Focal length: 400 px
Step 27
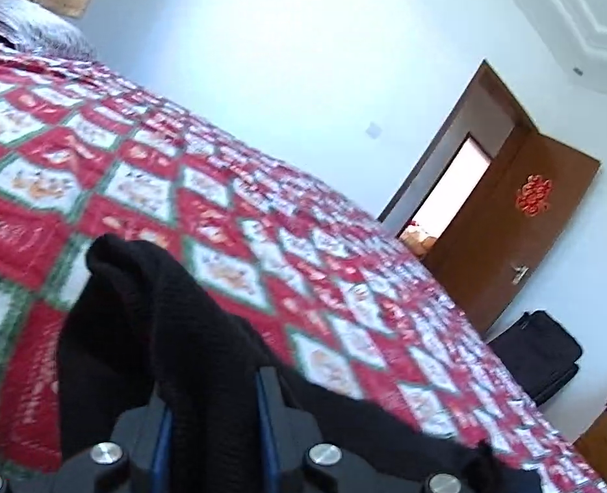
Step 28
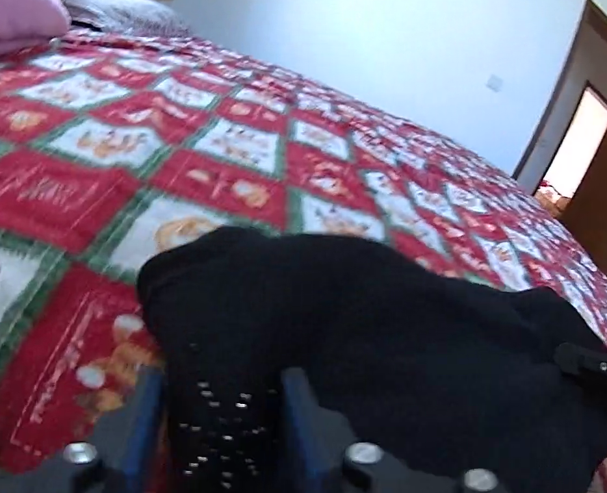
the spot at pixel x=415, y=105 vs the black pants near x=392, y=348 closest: the black pants near x=392, y=348
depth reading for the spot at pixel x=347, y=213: 0.34 m
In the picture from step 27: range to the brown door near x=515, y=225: 2.82 m
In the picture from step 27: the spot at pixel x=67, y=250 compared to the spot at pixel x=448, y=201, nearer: the spot at pixel x=67, y=250
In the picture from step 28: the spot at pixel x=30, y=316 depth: 0.13 m
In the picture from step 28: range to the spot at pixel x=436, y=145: 1.19 m
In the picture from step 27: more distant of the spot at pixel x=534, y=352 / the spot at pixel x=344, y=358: the spot at pixel x=534, y=352
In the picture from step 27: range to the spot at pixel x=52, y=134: 0.40 m
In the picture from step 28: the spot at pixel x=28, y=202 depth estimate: 0.17 m
